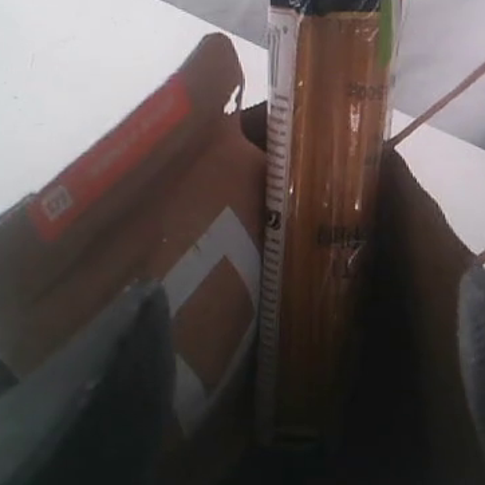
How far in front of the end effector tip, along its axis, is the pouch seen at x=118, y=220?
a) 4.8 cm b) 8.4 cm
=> b
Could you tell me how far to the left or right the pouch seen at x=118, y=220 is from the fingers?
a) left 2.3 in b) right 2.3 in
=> a
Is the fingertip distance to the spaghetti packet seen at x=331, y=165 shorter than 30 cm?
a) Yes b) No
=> a
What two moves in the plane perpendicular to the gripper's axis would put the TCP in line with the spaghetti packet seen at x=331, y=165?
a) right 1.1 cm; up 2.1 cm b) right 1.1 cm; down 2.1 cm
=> b
